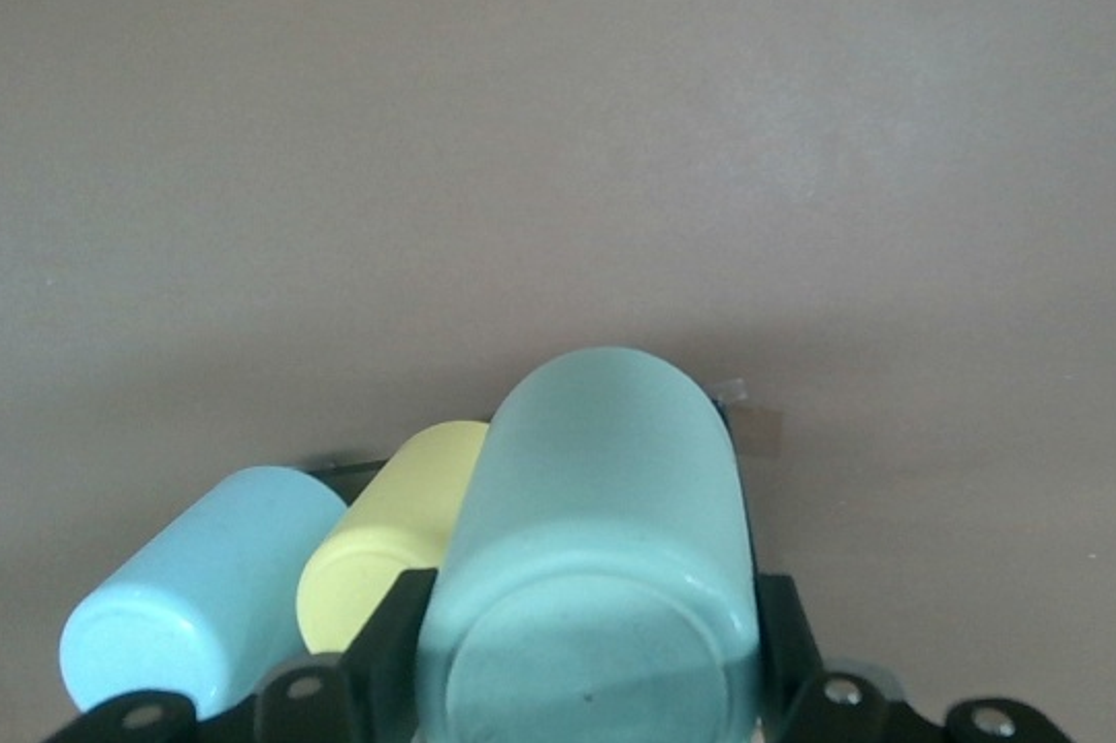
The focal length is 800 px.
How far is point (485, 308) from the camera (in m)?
0.393
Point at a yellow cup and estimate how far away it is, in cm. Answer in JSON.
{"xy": [392, 535], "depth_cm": 24.4}
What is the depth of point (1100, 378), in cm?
37.1
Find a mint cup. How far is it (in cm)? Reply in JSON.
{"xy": [591, 589], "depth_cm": 12.0}
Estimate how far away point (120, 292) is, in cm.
41.0
